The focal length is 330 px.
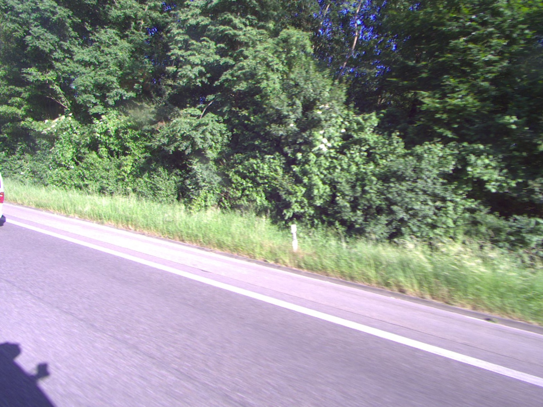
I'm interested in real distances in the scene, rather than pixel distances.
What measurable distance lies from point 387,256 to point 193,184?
1055cm

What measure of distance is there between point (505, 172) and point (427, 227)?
2.59 meters

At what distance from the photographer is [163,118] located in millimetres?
18227

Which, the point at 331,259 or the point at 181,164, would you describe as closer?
the point at 331,259

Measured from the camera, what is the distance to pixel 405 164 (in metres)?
10.3

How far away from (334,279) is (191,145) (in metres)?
10.1

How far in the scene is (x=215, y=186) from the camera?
15627 mm

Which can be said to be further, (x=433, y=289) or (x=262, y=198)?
(x=262, y=198)

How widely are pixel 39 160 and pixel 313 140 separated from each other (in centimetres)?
2227

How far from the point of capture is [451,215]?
10.3m

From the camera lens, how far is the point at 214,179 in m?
15.5

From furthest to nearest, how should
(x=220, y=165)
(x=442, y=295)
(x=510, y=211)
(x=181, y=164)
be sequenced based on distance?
(x=181, y=164) → (x=220, y=165) → (x=510, y=211) → (x=442, y=295)

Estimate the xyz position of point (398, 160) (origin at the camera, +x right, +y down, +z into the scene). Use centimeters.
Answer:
(406, -132, 1060)

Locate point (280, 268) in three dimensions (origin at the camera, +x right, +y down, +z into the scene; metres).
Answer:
(0.25, 1.72, 9.16)

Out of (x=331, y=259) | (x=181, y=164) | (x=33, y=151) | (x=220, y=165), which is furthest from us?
(x=33, y=151)

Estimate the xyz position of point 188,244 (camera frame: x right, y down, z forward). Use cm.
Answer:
(-275, 130, 1120)

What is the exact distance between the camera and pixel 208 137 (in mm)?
15345

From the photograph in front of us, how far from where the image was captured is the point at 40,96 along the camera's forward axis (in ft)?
85.2

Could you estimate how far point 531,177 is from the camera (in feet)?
30.7

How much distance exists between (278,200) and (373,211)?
423 cm

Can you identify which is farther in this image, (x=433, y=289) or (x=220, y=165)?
(x=220, y=165)

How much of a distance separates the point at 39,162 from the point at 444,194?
2672 cm

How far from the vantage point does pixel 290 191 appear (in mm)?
13207
